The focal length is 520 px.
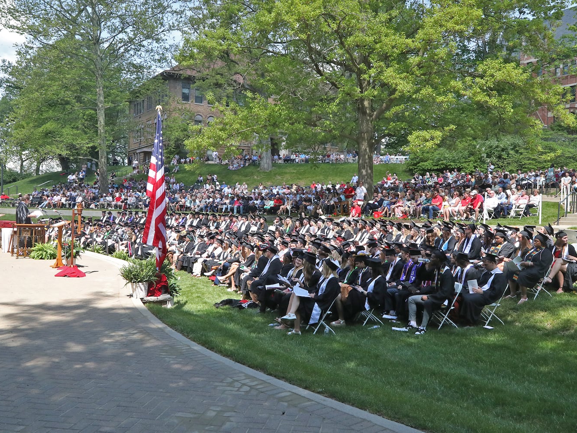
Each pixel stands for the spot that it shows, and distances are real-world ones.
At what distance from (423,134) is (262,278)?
1150 cm

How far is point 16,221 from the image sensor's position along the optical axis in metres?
20.1

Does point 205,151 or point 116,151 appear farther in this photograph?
point 116,151

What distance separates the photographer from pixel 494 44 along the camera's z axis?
2513 centimetres

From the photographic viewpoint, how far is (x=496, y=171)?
109ft

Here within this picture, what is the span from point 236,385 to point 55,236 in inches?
837

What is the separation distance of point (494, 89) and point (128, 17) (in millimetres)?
25134

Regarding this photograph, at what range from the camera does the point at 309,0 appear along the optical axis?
20195 millimetres

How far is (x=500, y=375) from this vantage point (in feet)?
21.8

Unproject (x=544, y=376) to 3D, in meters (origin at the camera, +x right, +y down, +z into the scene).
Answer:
(3.25, 2.03, 6.57)

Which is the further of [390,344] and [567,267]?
[567,267]

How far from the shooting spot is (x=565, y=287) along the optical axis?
10.6m

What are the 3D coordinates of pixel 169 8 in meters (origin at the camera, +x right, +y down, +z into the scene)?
(-8.14, -14.28, 35.88)

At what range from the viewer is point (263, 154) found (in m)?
45.1

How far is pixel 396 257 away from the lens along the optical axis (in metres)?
10.9

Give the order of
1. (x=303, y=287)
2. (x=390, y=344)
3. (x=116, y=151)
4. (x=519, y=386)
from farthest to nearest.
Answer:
(x=116, y=151) > (x=303, y=287) > (x=390, y=344) > (x=519, y=386)

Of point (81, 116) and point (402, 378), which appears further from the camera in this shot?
point (81, 116)

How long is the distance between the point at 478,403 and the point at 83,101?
48099 mm

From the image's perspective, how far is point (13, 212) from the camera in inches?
1565

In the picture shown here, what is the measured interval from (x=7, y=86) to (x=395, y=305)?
62.2m

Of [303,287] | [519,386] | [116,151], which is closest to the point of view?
[519,386]

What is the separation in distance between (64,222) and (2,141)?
185 ft

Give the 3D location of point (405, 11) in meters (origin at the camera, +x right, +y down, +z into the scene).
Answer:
(5.16, -9.06, 22.92)
